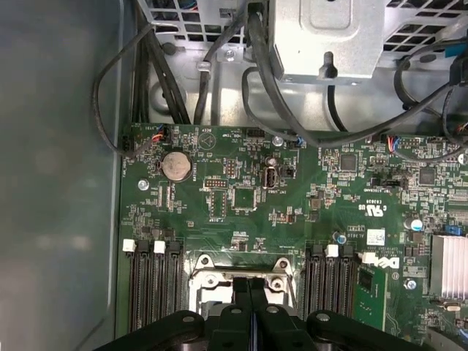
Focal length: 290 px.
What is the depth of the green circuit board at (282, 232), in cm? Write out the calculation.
Physical span ≈ 22.4 cm
Edge pixels: (119, 229), (430, 236)
Span in pixels = √((430 - 119)² + (236 - 229)²) = 311 px
Depth = focal length × physical span / span in pixels = 290 × 22.4 / 311 = 20.9 cm
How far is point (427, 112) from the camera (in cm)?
20.4
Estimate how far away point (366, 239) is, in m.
0.208
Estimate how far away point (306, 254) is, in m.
0.207
